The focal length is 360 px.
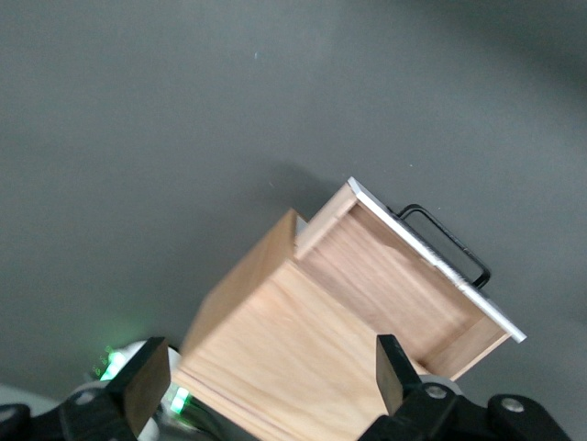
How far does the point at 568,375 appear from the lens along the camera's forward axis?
756 mm

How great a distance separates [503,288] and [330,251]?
38.8 centimetres

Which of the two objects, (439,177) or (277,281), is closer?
(277,281)

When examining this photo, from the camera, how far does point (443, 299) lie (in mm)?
560

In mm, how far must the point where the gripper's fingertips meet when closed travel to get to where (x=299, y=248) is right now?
326

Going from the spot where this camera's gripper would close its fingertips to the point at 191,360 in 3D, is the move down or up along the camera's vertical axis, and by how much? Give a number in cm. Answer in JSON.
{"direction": "down", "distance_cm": 13.0}

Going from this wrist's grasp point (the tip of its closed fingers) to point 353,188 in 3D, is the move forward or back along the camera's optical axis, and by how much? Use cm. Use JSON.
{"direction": "forward", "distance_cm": 29.2}

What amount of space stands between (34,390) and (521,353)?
3.583 ft

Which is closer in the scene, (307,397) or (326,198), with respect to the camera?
(307,397)

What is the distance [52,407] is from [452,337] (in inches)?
36.15

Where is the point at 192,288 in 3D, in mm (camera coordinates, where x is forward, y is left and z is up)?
(705, 207, -128)

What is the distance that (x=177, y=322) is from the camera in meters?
0.736

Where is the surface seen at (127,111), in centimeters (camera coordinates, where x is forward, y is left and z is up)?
(58.2, 27.9, 18.6)

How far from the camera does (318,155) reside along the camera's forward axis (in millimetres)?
599

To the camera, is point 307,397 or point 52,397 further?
point 52,397

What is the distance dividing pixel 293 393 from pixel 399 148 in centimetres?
41.8

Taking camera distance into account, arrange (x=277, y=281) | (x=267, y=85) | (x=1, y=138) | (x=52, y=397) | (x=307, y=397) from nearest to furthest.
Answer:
(x=277, y=281), (x=307, y=397), (x=267, y=85), (x=1, y=138), (x=52, y=397)

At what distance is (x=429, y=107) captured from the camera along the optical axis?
0.564 m

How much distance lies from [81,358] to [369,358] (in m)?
0.659

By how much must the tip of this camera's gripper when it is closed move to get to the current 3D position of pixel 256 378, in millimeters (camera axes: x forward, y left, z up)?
(342, 47, -158)

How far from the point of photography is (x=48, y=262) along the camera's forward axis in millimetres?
693

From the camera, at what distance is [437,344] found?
23.41 inches

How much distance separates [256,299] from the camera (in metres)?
0.456

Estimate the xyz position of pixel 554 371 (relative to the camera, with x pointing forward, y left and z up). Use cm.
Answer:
(75.4, -55.2, -31.5)

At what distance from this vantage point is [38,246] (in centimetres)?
68.1

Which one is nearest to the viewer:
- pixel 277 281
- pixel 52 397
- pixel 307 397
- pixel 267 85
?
pixel 277 281

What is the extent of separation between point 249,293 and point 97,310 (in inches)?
17.77
